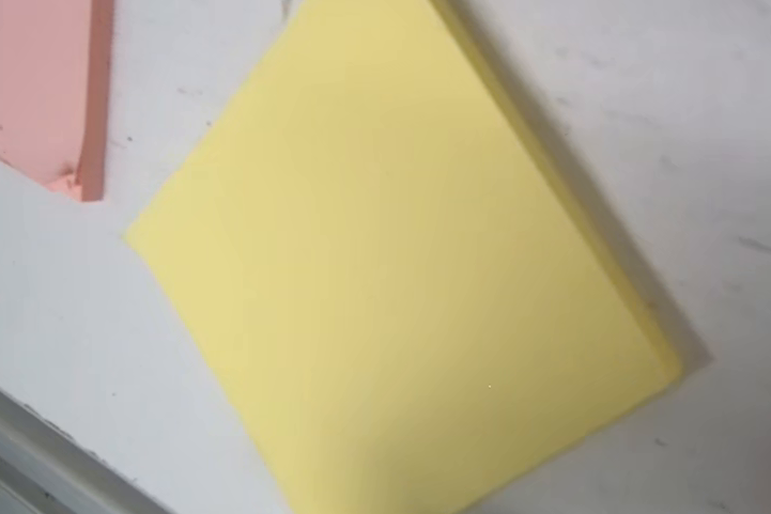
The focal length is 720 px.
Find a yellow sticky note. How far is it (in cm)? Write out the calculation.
Position in the image: (395, 282)
Edge pixels: (254, 70), (513, 478)
Span in the image = √((513 - 254)² + (478 - 70)²) = 483 px
Real span ≈ 7.7 cm
Distance = focal length · real span / span in the image = 720 · 7.7 / 483 = 11.5 cm
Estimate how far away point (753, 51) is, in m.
0.088
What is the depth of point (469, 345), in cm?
11.4
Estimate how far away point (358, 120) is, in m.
0.114
